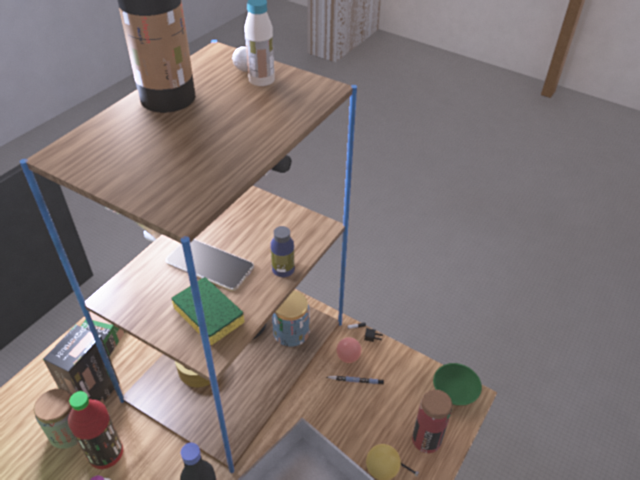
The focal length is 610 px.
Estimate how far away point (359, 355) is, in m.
1.354
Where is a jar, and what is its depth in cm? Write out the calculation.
Position in the image: (431, 421)
Edge pixels: (417, 416), (446, 426)
Span in pixels = sqrt((446 - 417)**2 + (426 - 416)**2) = 31 px
Real span ~ 5.5 cm
Distance from the camera = focal length * real span / span in pixels = 610 * 5.5 / 31 = 108.2 cm
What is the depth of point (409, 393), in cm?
132.3
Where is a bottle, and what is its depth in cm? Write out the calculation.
Position in the image: (259, 44)
Edge pixels: (246, 43), (272, 42)
Span in pixels = sqrt((272 - 246)**2 + (43 - 42)**2) = 26 px
Real span ~ 4.1 cm
Distance from the camera = focal length * real span / span in pixels = 610 * 4.1 / 26 = 96.2 cm
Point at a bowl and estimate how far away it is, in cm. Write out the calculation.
Position in the image: (458, 383)
Edge pixels: (439, 367), (476, 398)
Span in pixels = sqrt((476 - 439)**2 + (398 - 367)**2) = 48 px
Real span ~ 10.2 cm
Distance from the camera = focal length * real span / span in pixels = 610 * 10.2 / 48 = 129.6 cm
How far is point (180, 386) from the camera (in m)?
1.313
